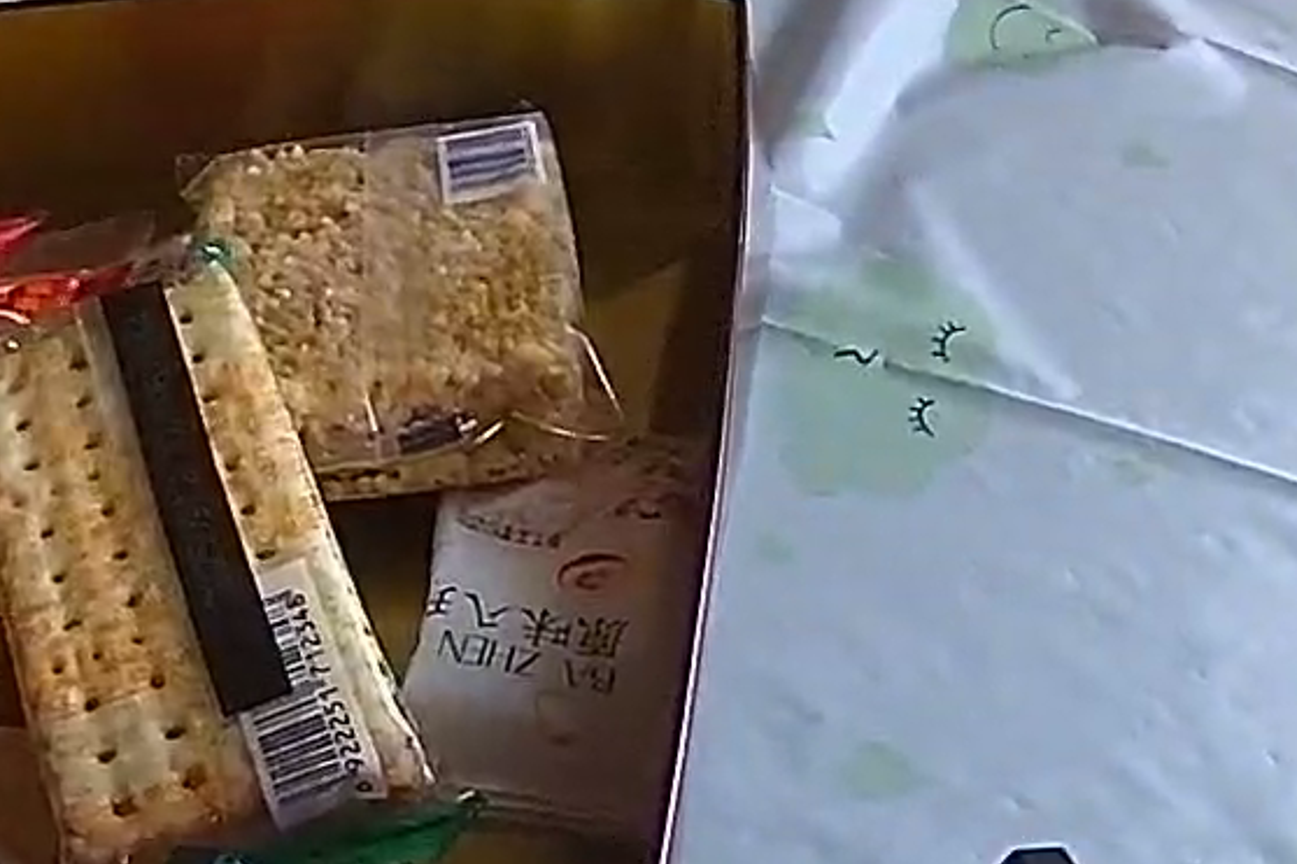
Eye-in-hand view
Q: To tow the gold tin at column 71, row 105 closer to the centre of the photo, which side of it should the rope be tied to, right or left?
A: right
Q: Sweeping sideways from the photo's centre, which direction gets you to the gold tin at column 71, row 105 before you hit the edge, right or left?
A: left
